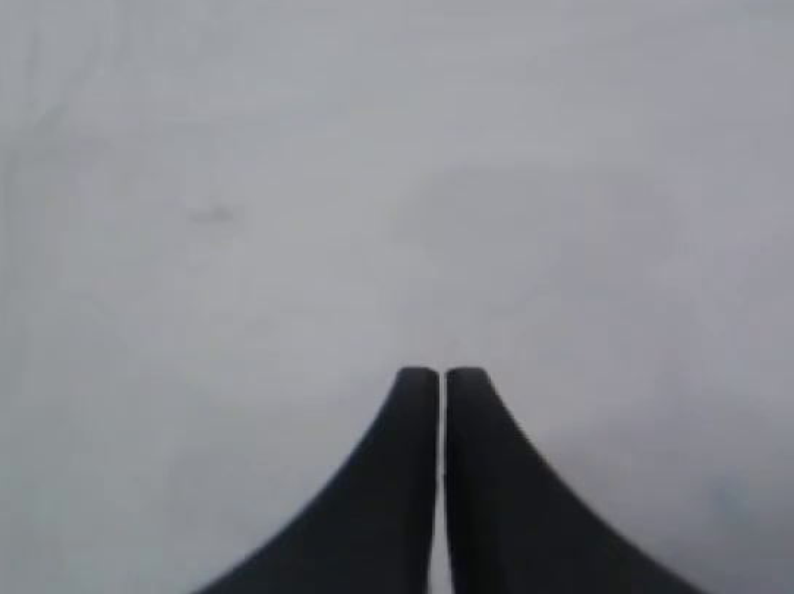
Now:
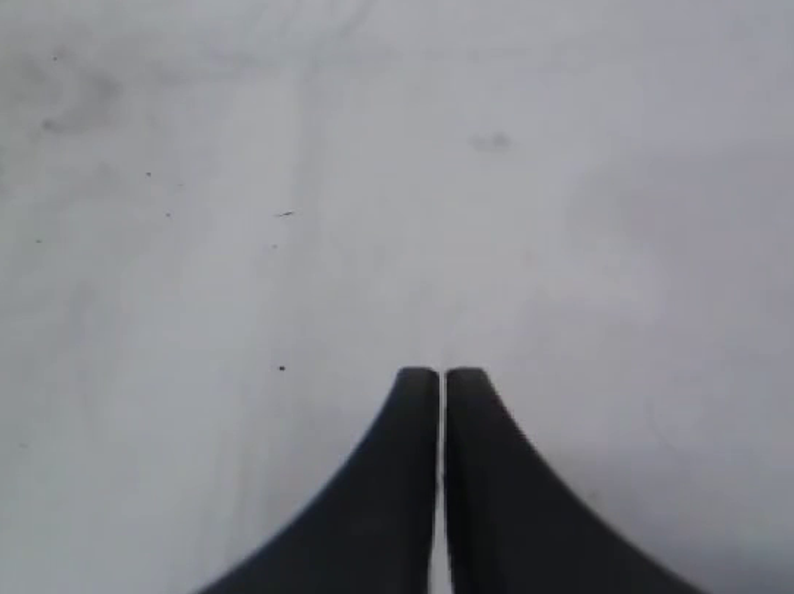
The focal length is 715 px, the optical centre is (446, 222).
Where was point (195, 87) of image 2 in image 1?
out of view
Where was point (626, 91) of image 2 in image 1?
[340, 148]
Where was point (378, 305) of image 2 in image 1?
[102, 410]
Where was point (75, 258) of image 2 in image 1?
out of view
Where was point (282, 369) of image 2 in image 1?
out of view
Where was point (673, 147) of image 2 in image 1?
[387, 194]
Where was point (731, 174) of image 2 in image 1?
[441, 211]
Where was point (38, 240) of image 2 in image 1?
out of view
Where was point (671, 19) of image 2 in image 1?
[375, 76]
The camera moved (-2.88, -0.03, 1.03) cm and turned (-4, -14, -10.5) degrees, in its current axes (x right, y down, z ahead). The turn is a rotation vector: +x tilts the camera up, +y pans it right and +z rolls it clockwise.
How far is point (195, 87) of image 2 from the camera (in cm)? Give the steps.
Match in image 1: out of view, so can't triangulate
Depth ≈ 24.9 cm
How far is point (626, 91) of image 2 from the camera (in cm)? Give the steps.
Match in image 1: (340, 148)
Lens distortion: small
Corrected for the turn = (340, 148) rotated by (4, 14, 10.5) degrees = (535, 95)
Parallax in x = 535 - 626 = -91 px
Pixels from centre = 535 - 446 = 89 px
Depth = (focal length × move right - pixels from centre × move ahead) / parallax = (715 × (-2.88) - 89 × 1.03) / (-91) = (-2059.2 - 91.67) / (-91) = -2150.87 / (-91) = 23.6 cm
